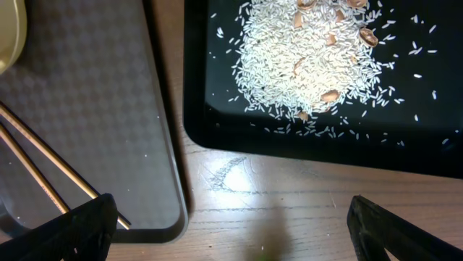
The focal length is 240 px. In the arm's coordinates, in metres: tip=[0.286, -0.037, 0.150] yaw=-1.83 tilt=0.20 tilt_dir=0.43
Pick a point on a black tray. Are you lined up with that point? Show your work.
Black tray: pixel (219, 129)
Spot straight below the gripper: (249, 121)
Gap right in the image ≈ -0.032 m
Gap up in the image ≈ -0.009 m
Image right, in the arm's axes = (cos(yaw), sin(yaw)) = (cos(-1.83), sin(-1.83)) = (-0.256, -0.967)
Image up, in the arm's axes = (-sin(yaw), cos(yaw)) = (0.967, -0.256)
Move = gap right * image right + gap up * image up = -0.032 * (-0.256, -0.967) + (-0.009) * (0.967, -0.256) = (-0.001, 0.033) m
Goal = tip + move = (0.286, -0.037) + (-0.001, 0.033) = (0.285, -0.004) m
Distance to move = sqrt((-0.001)^2 + 0.033^2) = 0.033 m
Lined up (within 0.02 m)? 0.033 >= 0.02, so no
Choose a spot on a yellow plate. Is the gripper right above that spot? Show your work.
Yellow plate: pixel (13, 18)
Spot straight below the gripper: (249, 121)
Gap right in the image ≈ -0.253 m
Gap up in the image ≈ 0.106 m
Image right, in the arm's axes = (cos(yaw), sin(yaw)) = (cos(-1.83), sin(-1.83)) = (-0.256, -0.967)
Image up, in the arm's axes = (-sin(yaw), cos(yaw)) = (0.967, -0.256)
Move = gap right * image right + gap up * image up = -0.253 * (-0.256, -0.967) + 0.106 * (0.967, -0.256) = (0.167, 0.218) m
Goal = tip + move = (0.286, -0.037) + (0.167, 0.218) = (0.453, 0.181) m
Distance to move = sqrt(0.167^2 + 0.218^2) = 0.275 m
Lined up (within 0.02 m)? 0.275 >= 0.02, so no
